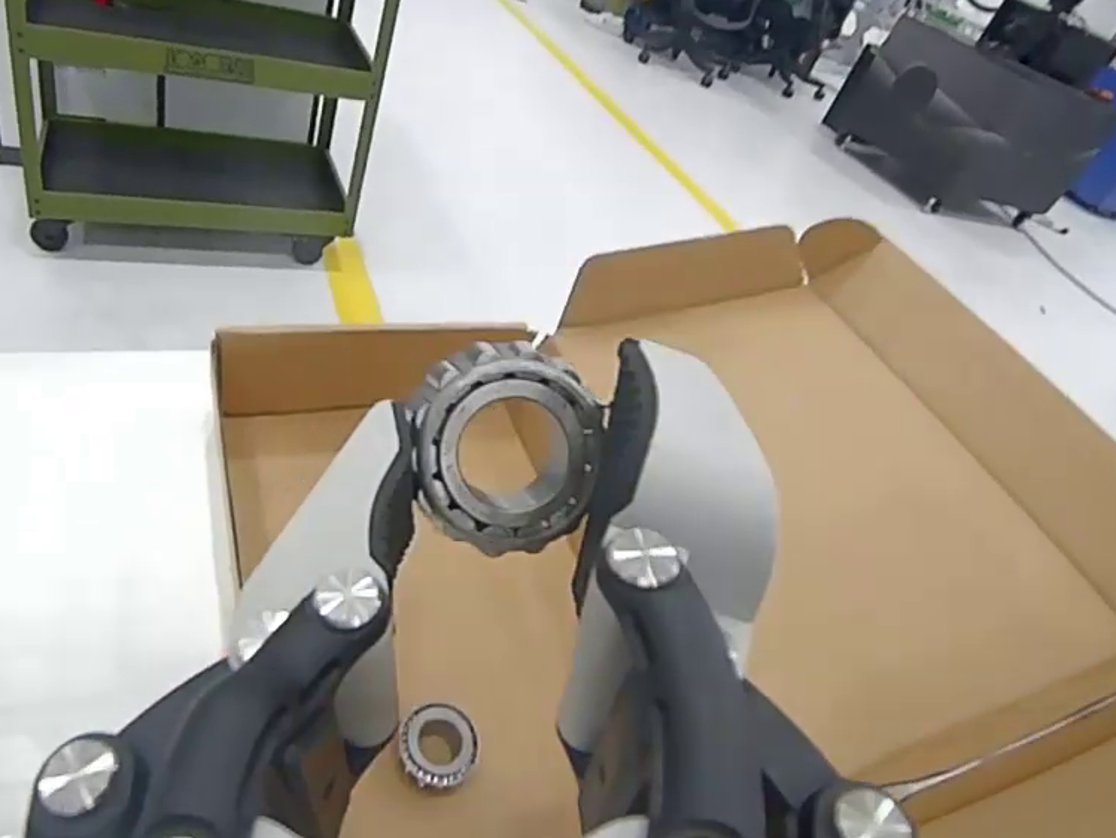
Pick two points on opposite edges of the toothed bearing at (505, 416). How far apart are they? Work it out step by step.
Physical size ~ 3.6 cm
Endpoints: (505, 343), (505, 552)
Apparent size = 552 - 343 = 209 px
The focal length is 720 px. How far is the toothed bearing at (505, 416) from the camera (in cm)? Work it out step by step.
Depth = focal length * physical size / apparent size = 720 * 3.6 / 209 = 12.4 cm
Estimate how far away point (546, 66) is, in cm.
307.8
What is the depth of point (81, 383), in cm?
45.0
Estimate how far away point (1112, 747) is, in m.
0.26
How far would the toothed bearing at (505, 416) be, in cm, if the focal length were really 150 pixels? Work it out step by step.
Depth = focal length * physical size / apparent size = 150 * 3.6 / 209 = 2.6 cm
